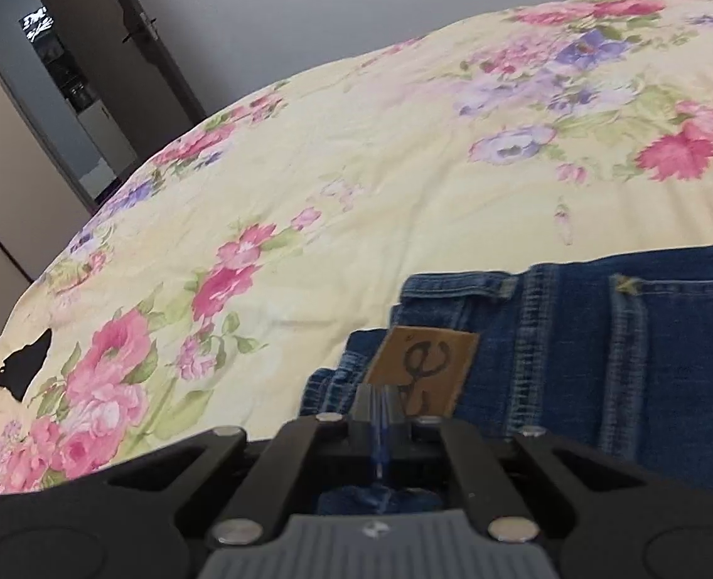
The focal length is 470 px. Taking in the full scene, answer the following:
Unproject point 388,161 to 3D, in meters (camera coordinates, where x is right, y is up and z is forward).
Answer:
(0.033, 0.133, 0.474)

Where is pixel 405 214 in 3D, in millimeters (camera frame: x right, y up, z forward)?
(41, 63, 392)

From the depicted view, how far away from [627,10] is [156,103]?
94.51 inches

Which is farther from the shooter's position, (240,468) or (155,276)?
(155,276)

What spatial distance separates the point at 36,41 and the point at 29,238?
3.137 m

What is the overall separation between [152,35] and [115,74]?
20.18 inches

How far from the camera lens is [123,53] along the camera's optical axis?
6.835ft

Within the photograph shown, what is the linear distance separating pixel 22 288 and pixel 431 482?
6.532 ft

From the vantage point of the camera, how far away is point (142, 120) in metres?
2.456

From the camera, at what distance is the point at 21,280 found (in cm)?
153.7

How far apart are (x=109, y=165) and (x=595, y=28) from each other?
4484 mm

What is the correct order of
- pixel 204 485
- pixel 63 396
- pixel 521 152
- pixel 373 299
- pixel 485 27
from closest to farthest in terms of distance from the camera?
1. pixel 204 485
2. pixel 373 299
3. pixel 521 152
4. pixel 63 396
5. pixel 485 27

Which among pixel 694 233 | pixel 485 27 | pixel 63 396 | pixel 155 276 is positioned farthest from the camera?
pixel 485 27

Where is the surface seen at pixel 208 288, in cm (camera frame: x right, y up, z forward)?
(-14.7, 0.1, 45.0)

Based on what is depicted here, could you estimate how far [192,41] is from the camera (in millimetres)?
2208

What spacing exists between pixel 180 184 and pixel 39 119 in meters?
3.783

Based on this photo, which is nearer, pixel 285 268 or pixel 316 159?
pixel 285 268

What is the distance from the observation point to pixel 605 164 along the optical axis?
319mm

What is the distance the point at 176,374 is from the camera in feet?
1.235

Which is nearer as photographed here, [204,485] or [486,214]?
[204,485]

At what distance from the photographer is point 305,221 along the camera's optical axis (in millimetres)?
458

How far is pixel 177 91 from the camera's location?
7.052 feet

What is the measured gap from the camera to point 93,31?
2.040 meters
